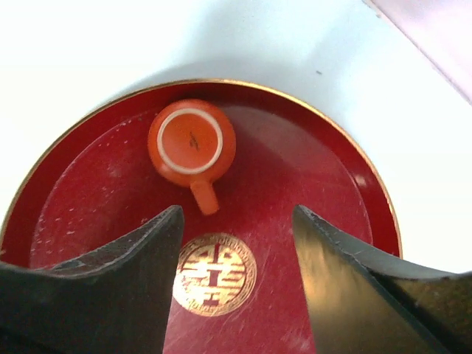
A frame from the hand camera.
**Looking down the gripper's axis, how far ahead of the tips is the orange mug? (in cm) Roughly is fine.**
5

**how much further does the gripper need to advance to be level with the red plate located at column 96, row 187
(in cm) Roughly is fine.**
5

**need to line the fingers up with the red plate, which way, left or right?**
left

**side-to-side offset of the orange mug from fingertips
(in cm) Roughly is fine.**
3 to the left

